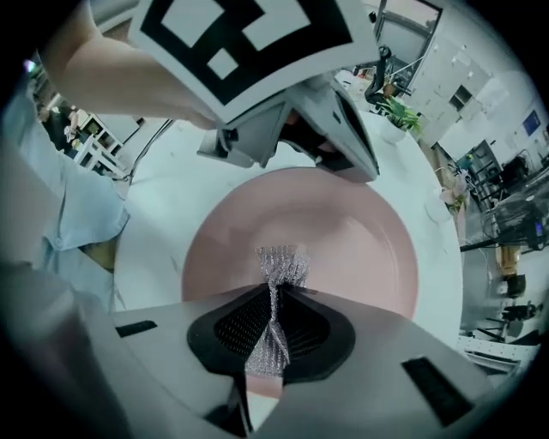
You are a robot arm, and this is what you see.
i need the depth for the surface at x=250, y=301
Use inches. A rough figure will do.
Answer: 3 in
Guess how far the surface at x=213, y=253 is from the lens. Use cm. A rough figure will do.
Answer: 13 cm
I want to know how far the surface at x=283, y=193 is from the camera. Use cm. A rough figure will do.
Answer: 15 cm
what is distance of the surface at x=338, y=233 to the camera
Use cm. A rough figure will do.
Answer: 15 cm
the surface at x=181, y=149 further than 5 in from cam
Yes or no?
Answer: yes
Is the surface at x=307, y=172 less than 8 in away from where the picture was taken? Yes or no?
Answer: yes
